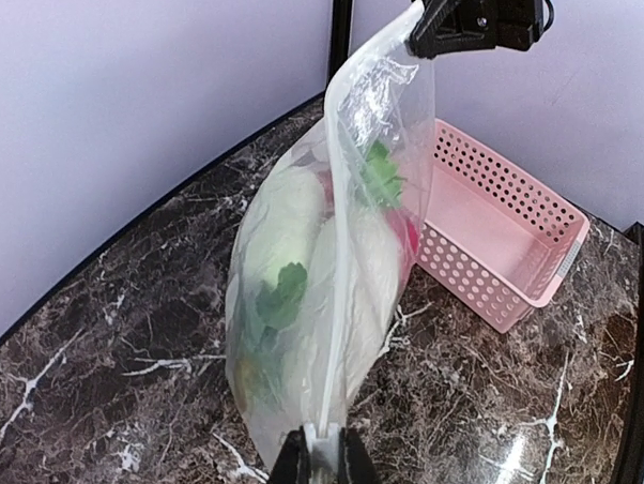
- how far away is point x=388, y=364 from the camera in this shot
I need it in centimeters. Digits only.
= 37.1
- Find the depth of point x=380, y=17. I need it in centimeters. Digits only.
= 64.5
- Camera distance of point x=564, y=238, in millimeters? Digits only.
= 444
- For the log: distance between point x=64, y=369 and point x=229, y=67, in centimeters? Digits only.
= 49.3
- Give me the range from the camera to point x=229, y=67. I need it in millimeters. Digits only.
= 532
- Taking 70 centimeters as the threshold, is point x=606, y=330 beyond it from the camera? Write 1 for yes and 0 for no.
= 0
